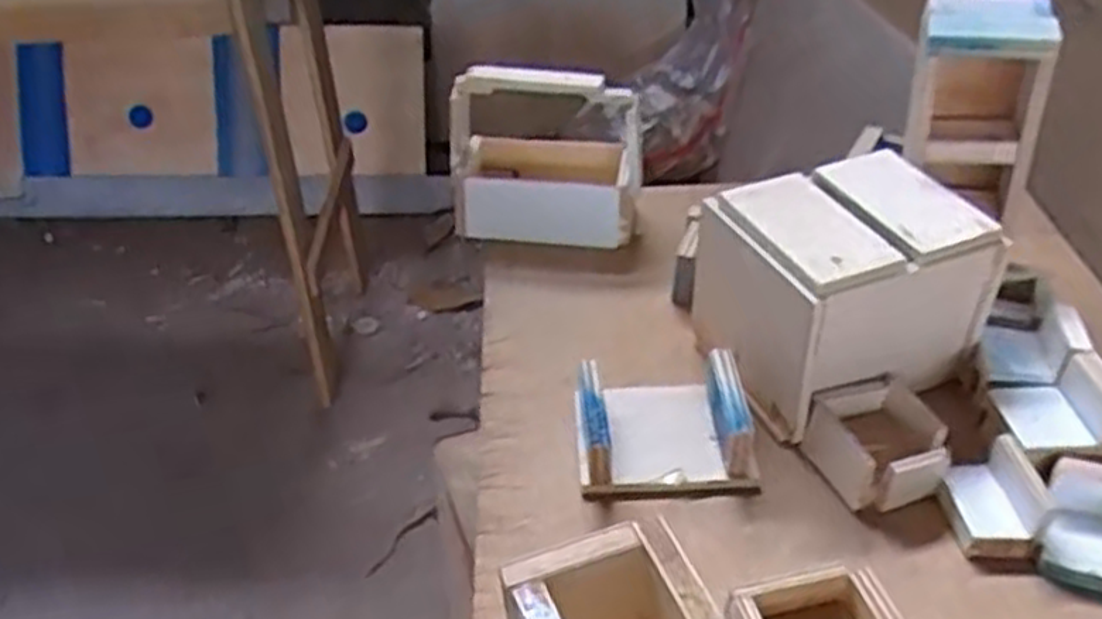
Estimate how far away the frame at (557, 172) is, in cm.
86.9
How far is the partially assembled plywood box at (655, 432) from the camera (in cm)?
67.7
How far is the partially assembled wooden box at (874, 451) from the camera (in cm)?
65.3
